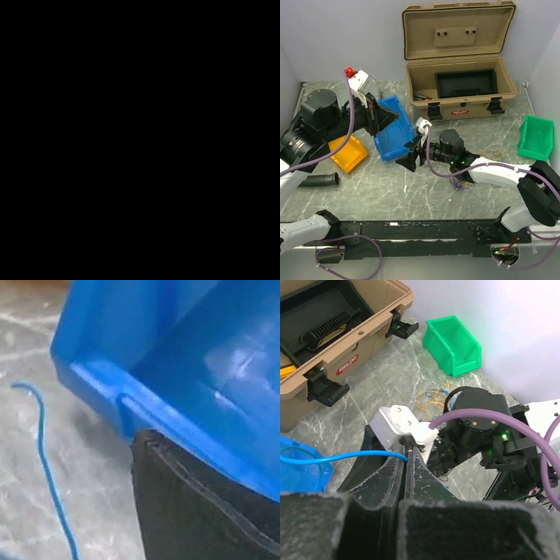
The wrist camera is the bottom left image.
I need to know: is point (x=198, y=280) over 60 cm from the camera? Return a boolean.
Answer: False
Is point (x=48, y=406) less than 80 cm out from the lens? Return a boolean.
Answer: True
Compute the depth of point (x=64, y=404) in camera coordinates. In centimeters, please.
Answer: 32.8
